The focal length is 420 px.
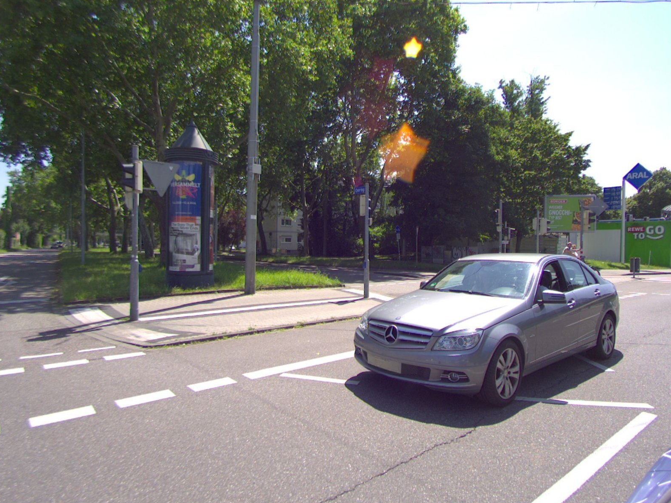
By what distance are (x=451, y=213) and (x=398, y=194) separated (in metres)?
5.25

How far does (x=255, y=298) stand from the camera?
1207cm

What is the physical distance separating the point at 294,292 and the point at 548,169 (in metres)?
32.1

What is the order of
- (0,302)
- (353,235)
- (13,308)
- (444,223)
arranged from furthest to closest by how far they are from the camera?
(353,235), (444,223), (0,302), (13,308)

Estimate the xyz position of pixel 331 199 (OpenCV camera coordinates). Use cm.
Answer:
(-46, -574, 4881)

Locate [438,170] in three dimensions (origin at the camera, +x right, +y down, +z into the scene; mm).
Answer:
(7986, -6056, 32491)

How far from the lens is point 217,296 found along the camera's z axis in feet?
40.5

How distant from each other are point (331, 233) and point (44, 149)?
28154 millimetres

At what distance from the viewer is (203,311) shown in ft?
32.3

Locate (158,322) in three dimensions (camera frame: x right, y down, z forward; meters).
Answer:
(-3.58, 1.39, 8.55)

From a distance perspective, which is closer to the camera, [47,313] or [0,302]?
[47,313]

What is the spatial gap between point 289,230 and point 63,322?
6364 centimetres

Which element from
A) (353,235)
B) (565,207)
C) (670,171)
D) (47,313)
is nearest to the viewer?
(47,313)

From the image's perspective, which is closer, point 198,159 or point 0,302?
point 0,302

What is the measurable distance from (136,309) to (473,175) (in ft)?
88.8

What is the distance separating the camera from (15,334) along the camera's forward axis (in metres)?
7.34

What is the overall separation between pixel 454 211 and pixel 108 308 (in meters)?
26.9

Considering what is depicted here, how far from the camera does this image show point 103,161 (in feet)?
74.1

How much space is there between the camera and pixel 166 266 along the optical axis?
1370 cm

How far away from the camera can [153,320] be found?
8739 mm

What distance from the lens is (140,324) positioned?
8.40 metres

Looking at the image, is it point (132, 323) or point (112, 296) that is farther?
point (112, 296)

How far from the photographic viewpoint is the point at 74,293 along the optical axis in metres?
11.1
